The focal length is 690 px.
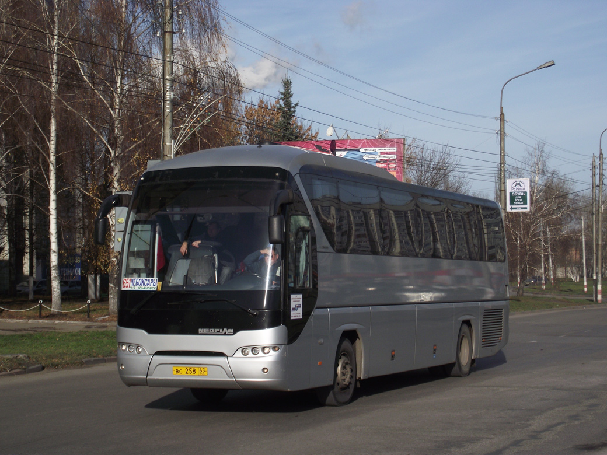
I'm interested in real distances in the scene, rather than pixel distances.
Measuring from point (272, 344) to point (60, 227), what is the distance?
2601 centimetres

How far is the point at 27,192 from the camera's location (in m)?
36.9

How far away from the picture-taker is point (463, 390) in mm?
11203

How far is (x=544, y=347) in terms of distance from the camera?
18469mm

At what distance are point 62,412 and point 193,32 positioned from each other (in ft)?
61.8

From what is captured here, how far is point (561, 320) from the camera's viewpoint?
30641 millimetres

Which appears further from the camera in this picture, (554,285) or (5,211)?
(554,285)

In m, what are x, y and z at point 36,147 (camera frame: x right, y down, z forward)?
(-11.41, -3.43, 29.64)

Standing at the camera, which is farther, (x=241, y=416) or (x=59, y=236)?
(x=59, y=236)

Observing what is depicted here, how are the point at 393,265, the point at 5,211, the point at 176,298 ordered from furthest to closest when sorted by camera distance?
the point at 5,211, the point at 393,265, the point at 176,298

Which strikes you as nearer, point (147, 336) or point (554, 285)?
point (147, 336)

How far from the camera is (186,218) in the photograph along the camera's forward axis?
870 cm

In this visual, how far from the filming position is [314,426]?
799cm

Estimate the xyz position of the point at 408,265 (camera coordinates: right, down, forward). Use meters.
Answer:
(1.77, 0.64, 11.62)

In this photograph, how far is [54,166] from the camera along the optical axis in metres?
28.0

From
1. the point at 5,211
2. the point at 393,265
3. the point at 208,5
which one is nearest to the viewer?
the point at 393,265

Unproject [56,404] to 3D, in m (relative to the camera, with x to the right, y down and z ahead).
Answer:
(-3.48, 2.50, 9.77)

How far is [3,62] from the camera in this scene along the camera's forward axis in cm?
2742

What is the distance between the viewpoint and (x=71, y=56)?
26531 mm

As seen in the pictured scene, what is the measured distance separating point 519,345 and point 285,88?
44364mm

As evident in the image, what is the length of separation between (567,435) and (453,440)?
1.30 m

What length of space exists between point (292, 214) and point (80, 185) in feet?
77.2

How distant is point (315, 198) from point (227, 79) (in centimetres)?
1714
